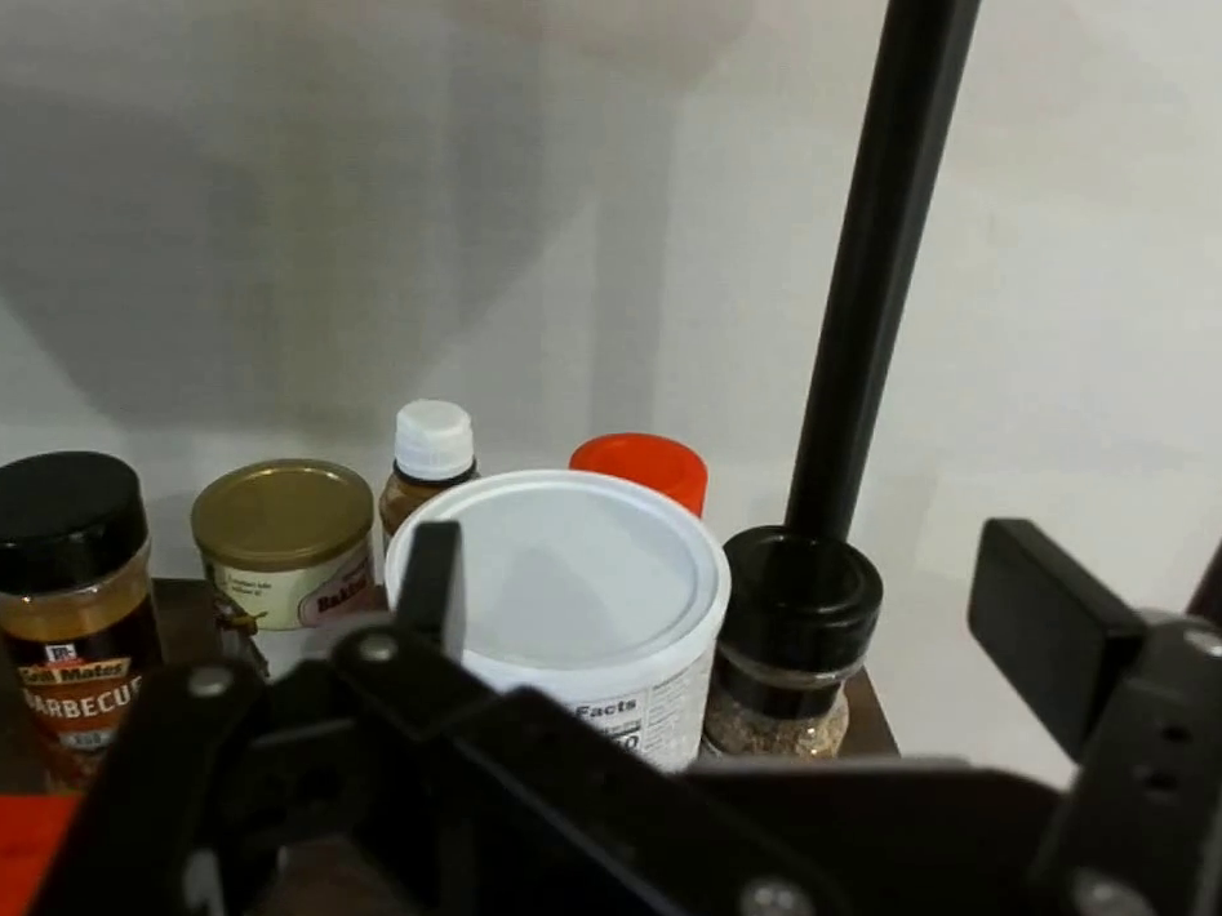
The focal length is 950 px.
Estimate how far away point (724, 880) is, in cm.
7.1
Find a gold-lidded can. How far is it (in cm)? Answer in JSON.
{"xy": [281, 524], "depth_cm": 36.6}
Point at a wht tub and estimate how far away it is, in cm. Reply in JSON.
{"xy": [563, 568], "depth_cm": 28.9}
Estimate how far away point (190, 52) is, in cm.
46.4
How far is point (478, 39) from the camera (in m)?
0.462
